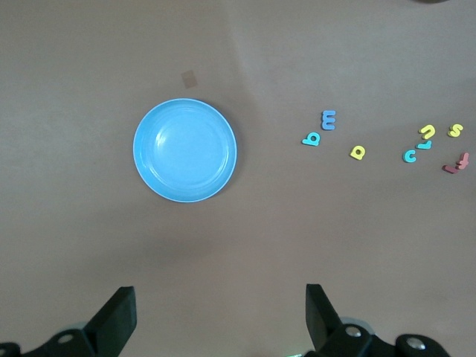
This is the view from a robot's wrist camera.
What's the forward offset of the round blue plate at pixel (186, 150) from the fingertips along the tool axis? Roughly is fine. 0.41 m
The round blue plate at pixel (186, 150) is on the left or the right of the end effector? Left
